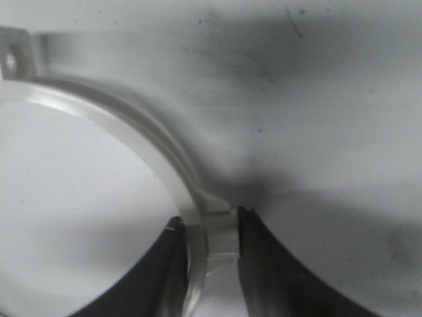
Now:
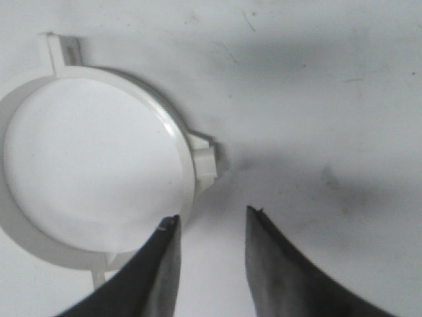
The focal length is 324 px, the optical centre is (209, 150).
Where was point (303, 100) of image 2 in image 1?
[367, 140]
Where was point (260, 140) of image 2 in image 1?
[301, 193]
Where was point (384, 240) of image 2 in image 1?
out of view
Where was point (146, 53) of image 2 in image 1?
[141, 65]
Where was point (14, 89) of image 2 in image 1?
out of view
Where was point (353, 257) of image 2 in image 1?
out of view
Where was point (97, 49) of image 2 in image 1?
[69, 55]
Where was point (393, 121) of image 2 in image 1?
out of view
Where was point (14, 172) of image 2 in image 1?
out of view
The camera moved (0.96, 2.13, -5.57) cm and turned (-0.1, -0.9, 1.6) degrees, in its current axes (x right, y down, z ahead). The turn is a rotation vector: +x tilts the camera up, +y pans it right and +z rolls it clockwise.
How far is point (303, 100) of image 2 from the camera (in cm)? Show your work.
Match in image 1: (367, 140)
Lens distortion: small
Corrected for the turn = (367, 140) rotated by (0.1, 0.9, -1.6) degrees = (373, 135)
Parallax in x = 373 - 303 = 70 px
Pixels from centre = 373 - 209 = 164 px
Depth = (focal length × move right - pixels from centre × move ahead) / parallax = (324 × 0.96 - 164 × (-5.57)) / 70 = (311.04 - (-913.48)) / 70 = 1224.52 / 70 = 17.5 cm
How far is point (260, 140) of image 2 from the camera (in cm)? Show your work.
Match in image 1: (301, 193)
Lens distortion: small
Corrected for the turn = (301, 193) rotated by (0.1, 0.9, -1.6) degrees = (308, 190)
Parallax in y = 190 - 140 = 50 px
Pixels from centre = 190 - 150 = 40 px
Depth = (focal length × move down - pixels from centre × move ahead) / parallax = (324 × 2.13 - 40 × (-5.57)) / 50 = (690.12 - (-222.8)) / 50 = 912.92 / 50 = 18.3 cm
